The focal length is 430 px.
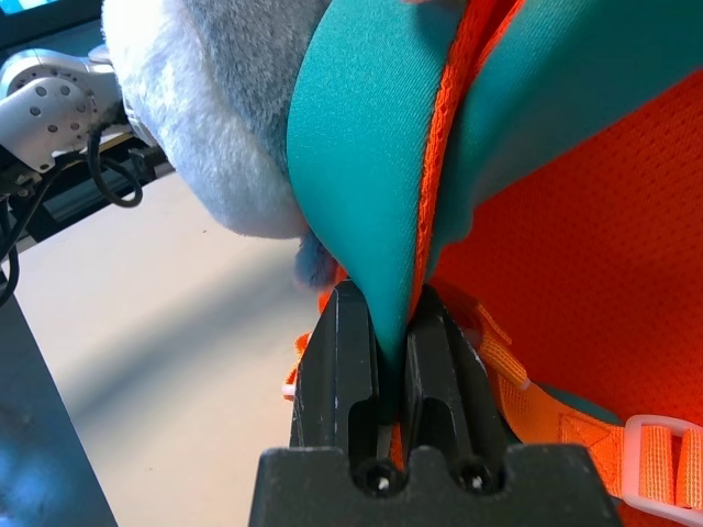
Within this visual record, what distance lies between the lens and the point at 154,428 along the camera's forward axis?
1.024 feet

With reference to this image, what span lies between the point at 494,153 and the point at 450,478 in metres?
0.063

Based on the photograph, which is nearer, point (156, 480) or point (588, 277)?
point (588, 277)

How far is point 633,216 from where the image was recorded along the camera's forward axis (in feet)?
0.445

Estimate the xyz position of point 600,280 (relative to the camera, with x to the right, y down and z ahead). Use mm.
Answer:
(89, 6, 149)

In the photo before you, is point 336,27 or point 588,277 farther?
point 588,277

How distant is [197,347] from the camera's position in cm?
37.0

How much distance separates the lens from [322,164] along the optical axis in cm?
10.0

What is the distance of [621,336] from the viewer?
0.510ft

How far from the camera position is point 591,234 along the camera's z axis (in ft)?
0.472

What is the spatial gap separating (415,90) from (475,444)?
0.066 meters

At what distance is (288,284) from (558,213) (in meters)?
0.289

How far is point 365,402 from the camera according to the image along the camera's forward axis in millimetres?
79

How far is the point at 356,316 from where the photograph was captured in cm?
9.9

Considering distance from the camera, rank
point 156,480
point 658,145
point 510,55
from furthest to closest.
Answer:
point 156,480 → point 658,145 → point 510,55

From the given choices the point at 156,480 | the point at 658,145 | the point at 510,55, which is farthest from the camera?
the point at 156,480

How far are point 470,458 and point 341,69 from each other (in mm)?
79

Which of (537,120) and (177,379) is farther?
(177,379)

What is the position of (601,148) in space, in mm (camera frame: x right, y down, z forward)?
(78, -35, 131)

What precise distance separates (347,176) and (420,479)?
0.205 feet

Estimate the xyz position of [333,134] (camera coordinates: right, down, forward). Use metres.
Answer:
(-0.002, -0.029, 0.097)

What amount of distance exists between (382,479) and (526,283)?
117mm

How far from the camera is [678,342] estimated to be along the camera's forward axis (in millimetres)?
147
